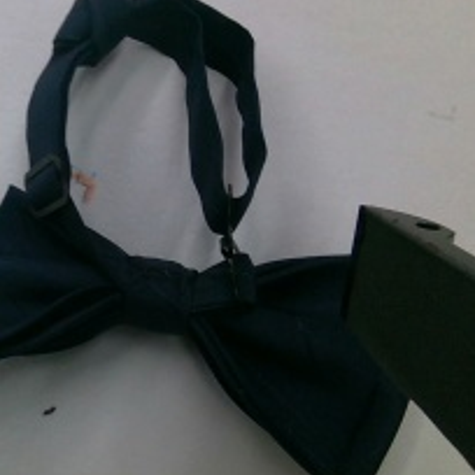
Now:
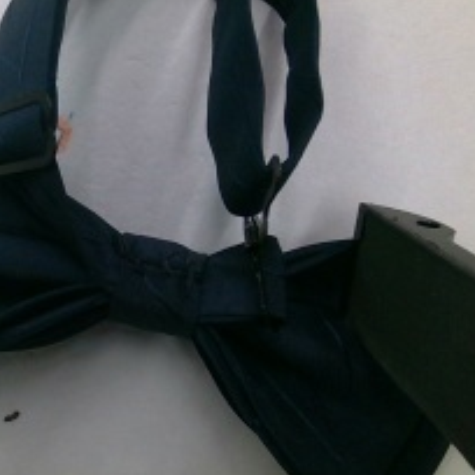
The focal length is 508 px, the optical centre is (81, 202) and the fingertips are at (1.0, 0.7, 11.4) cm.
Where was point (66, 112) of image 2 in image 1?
[88, 171]
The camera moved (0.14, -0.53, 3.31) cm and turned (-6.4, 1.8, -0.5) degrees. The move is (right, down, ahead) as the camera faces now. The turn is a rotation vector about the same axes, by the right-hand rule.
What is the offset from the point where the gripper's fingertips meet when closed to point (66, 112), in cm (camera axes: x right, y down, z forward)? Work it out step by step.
Same point in image 1: (88, 171)
Lens distortion: small
With the camera's turn undone = (88, 171) rotated by (6.4, -1.8, 0.5) degrees = (73, 113)
Disparity in x = 73 - 66 = 7 px, too small to triangulate
Depth by eye ≈ 11.9 cm
Right of the camera = (x - centre x) · depth / focal length = (66 - 81) · 11.9 / 508 = -0.4 cm
Down from the camera = (y - centre y) · depth / focal length = (112 - 202) · 11.9 / 508 = -2.1 cm
From the fingertips = (right, down, depth) - fingertips = (-0.4, -2.1, 11.9) - (1.0, 0.7, 11.4) = (-1.4, -2.8, 0.5) cm
Is that point where the fingertips would close? no
